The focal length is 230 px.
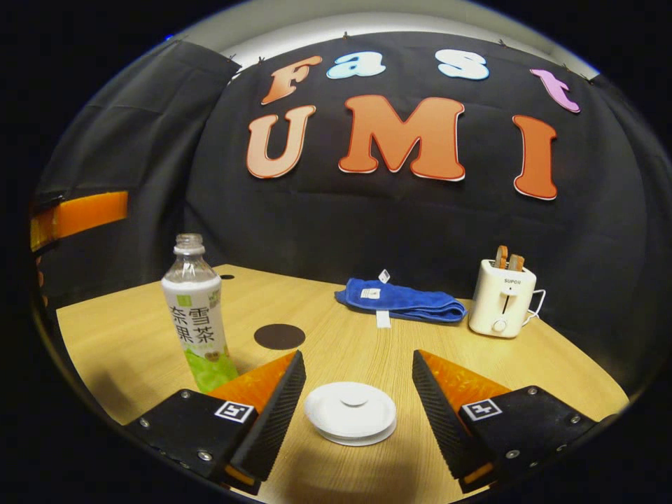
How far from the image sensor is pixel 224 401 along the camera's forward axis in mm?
71

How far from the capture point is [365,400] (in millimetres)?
150

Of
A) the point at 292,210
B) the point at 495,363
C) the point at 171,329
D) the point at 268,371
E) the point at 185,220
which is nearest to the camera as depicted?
the point at 268,371

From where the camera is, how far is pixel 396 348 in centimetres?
35.2

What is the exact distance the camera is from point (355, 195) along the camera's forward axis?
647 mm

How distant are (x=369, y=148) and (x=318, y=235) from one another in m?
0.350

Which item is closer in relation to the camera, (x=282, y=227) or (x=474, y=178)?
(x=474, y=178)

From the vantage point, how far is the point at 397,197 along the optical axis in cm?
60.1

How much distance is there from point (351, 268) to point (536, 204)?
61.4cm

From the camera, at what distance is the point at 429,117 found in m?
0.508

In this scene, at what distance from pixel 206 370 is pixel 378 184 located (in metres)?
0.627

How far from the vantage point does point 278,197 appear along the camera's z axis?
29.29 inches

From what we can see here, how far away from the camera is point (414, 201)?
58.3cm

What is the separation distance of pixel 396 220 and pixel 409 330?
1.132 ft

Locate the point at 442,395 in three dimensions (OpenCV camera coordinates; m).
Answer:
(0.050, 0.080, 0.079)

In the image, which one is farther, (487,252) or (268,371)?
(487,252)

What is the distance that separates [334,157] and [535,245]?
68.2 centimetres

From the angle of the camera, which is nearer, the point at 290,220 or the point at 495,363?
the point at 495,363

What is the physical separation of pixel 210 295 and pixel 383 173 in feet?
1.909

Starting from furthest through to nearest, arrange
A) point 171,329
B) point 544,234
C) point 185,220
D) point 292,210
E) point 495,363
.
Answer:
1. point 185,220
2. point 292,210
3. point 544,234
4. point 171,329
5. point 495,363

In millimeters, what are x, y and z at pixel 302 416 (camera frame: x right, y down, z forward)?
(-43, 208, 185)

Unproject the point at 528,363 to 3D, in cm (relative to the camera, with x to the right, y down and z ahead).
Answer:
(33.5, 22.4, 23.2)

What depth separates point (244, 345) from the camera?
1.088 ft
